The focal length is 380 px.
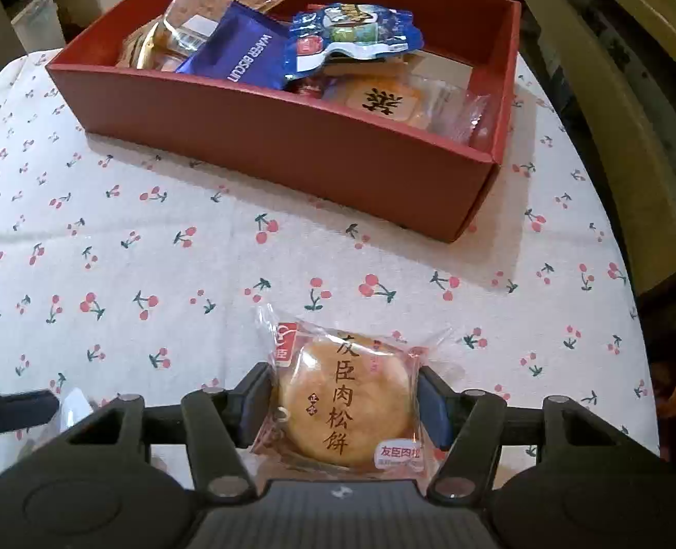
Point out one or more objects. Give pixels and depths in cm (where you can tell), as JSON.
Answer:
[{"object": "blue bag", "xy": [354, 36], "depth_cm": 16.4}, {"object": "clear-wrapped round pastry", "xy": [346, 401]}, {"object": "purple pack", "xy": [240, 52], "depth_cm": 21.2}]

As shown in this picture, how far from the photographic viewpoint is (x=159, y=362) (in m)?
0.17

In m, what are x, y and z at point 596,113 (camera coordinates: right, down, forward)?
(0.221, -0.140, 0.256)

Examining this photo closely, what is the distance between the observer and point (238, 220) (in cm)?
20.5

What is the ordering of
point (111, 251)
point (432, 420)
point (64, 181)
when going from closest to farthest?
point (432, 420) → point (111, 251) → point (64, 181)

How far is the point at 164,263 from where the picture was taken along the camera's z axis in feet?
0.64

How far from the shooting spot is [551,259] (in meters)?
0.20

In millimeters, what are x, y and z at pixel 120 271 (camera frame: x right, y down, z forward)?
(-122, -2, 191)

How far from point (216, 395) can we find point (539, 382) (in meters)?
0.16

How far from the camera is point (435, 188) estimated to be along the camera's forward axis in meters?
0.17

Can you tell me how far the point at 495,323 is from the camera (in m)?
0.18

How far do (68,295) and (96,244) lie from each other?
1.40 inches

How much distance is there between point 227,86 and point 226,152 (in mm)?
52

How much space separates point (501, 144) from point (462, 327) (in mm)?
90

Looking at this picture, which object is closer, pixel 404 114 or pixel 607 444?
pixel 607 444

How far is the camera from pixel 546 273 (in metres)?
0.20

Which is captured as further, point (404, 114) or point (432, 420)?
point (404, 114)

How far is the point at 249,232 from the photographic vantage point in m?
0.20
